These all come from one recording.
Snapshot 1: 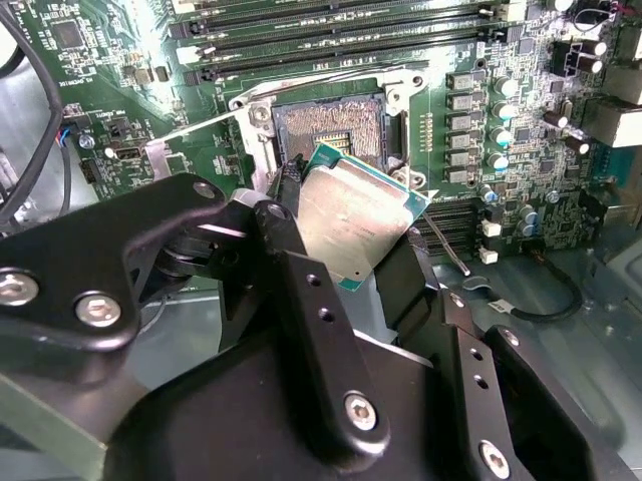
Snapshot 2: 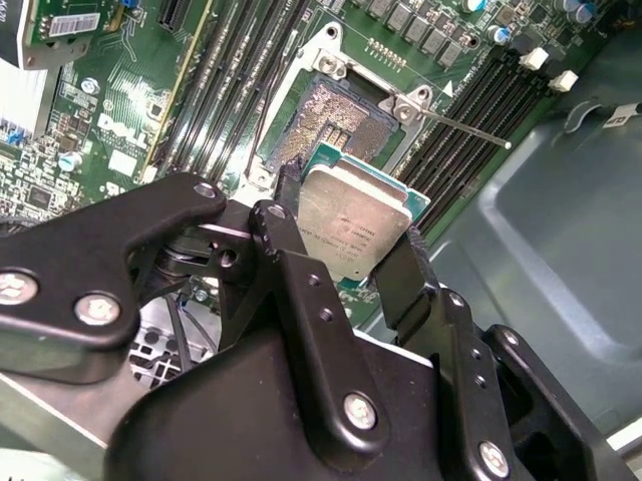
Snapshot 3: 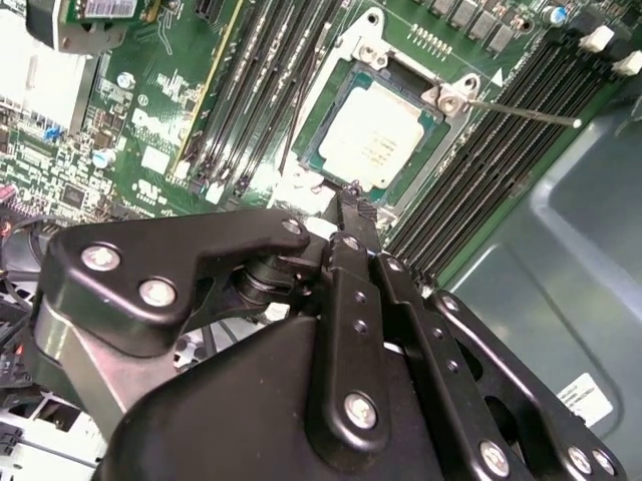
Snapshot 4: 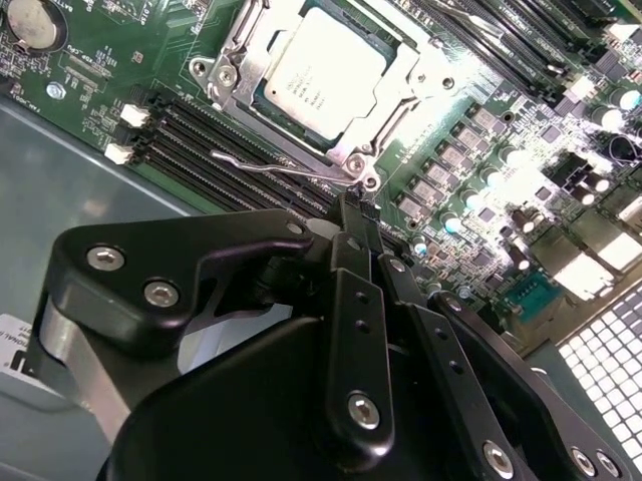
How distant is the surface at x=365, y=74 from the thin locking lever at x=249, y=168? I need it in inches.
~2.7 in
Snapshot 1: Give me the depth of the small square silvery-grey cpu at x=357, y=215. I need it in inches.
~5.8 in
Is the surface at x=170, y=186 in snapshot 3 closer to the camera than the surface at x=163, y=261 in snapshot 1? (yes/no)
No
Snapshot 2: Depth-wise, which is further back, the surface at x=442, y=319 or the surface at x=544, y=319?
The surface at x=544, y=319
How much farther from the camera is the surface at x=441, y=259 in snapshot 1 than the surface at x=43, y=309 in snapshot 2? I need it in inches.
8.0 in
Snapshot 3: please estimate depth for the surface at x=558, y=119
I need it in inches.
~5.3 in
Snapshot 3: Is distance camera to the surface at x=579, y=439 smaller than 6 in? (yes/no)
Yes
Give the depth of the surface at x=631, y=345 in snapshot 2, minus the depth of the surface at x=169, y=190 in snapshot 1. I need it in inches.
1.3 in
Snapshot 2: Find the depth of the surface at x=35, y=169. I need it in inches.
~8.7 in
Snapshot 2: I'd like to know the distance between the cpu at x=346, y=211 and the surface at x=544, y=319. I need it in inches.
~3.7 in
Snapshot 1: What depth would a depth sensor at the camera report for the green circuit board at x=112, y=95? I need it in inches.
~8.1 in
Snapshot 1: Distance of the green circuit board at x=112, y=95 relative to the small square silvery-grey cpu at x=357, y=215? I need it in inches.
~6.0 in
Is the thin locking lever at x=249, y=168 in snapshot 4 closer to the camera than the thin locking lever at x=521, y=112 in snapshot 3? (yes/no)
No
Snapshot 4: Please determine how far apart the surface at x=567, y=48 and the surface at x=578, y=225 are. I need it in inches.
~3.3 in
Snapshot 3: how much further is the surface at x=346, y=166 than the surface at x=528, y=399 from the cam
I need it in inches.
~4.3 in
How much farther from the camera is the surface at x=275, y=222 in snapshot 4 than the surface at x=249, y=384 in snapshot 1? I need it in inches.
1.8 in
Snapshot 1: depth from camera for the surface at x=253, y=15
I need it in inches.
~7.3 in
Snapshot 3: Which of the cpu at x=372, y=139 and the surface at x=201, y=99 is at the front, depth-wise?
The surface at x=201, y=99
